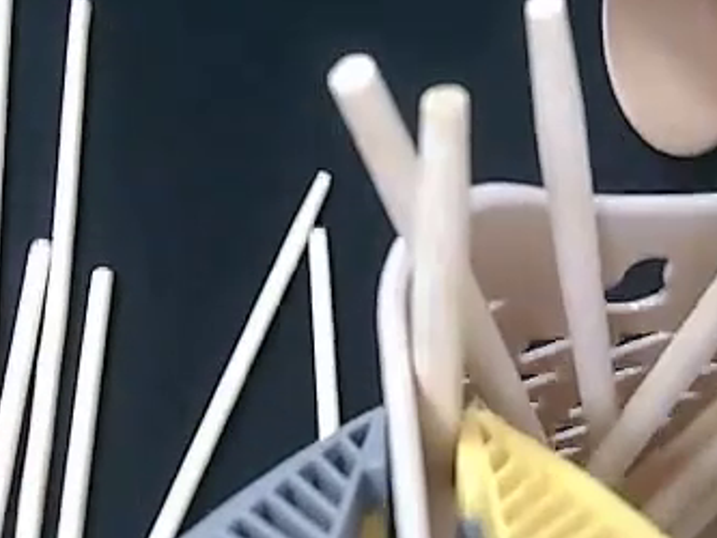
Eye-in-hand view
sensor-to-point (330, 280) distance: 0.295 meters
point (474, 50) z distance from camera: 0.333 meters
range point (330, 280) to point (474, 50): 0.100 meters
distance from camera to point (341, 360): 0.285 meters
3D dist point (147, 420) to point (119, 259): 0.050 meters
